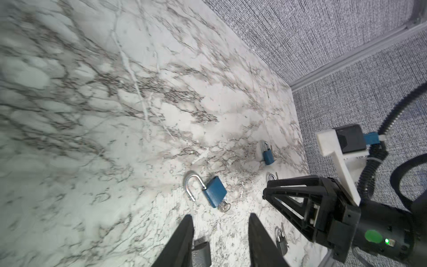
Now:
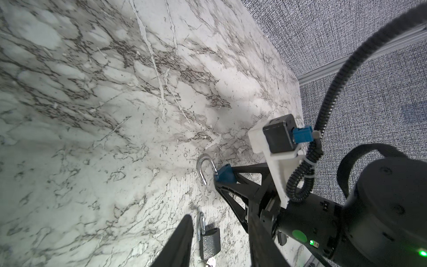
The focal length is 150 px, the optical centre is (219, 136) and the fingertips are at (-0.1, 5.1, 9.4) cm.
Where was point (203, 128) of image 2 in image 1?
[189, 143]
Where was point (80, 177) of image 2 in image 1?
[65, 201]
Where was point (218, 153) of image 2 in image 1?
[206, 167]
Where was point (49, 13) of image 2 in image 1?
[39, 59]
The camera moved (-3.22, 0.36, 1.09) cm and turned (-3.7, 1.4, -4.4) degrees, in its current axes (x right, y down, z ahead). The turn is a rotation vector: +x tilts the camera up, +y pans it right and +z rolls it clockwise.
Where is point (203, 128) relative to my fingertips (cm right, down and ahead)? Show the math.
In image 1: (189, 143)
Lens distortion: small
Without the rotation = (189, 143) rotated by (3.7, -1.4, 4.4) degrees = (185, 131)
Disparity in x = 185 − 203 = -18 px
Pixels from centre = 185 − 219 = -34 px
Depth = (focal length × move right − pixels from centre × move ahead) / disparity = (150 × (-3.22) − (-34) × 1.09) / (-18) = (-483 − (-37.06)) / (-18) = -445.94 / (-18) = 24.8 cm
Right of the camera = (x − centre x) × depth / focal length = (203 − 219) × 24.8 / 150 = -2.6 cm
Down from the camera = (y − centre y) × depth / focal length = (128 − 136) × 24.8 / 150 = -1.3 cm
Offset = (right, down, depth) − fingertips = (-2.6, -1.3, 24.8) − (-0.1, 5.1, 9.4) = (-2.5, -6.4, 15.4) cm
Between the fingers? no
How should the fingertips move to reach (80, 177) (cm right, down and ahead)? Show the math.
In image 1: (65, 201)
Lens distortion: small
Without the rotation = (65, 201) rotated by (3.7, -1.4, 4.4) degrees = (57, 179)
Disparity in x = 57 − 80 = -23 px
Pixels from centre = 57 − 219 = -162 px
Depth = (focal length × move right − pixels from centre × move ahead) / disparity = (150 × (-3.22) − (-162) × 1.09) / (-23) = (-483 − (-176.58)) / (-23) = -306.42 / (-23) = 13.3 cm
Right of the camera ≈ -12.5 cm
Down from the camera ≈ 3.4 cm
Offset = (right, down, depth) − fingertips = (-12.5, 3.4, 13.3) − (-0.1, 5.1, 9.4) = (-12.4, -1.7, 3.9) cm
Between the fingers? no
